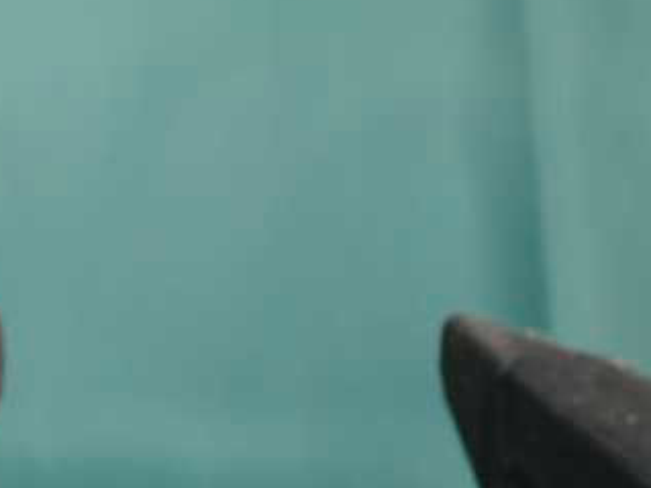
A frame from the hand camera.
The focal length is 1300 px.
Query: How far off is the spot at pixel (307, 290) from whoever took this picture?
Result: Approximately 44.8 centimeters.
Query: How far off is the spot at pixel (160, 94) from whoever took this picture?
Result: Approximately 49.1 centimeters.
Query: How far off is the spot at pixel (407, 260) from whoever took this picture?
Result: Approximately 45.9 centimeters.
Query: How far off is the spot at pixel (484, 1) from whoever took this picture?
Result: Approximately 53.4 centimeters.
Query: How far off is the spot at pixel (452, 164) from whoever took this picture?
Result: Approximately 48.5 centimeters.
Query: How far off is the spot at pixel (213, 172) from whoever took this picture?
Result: Approximately 47.2 centimeters.
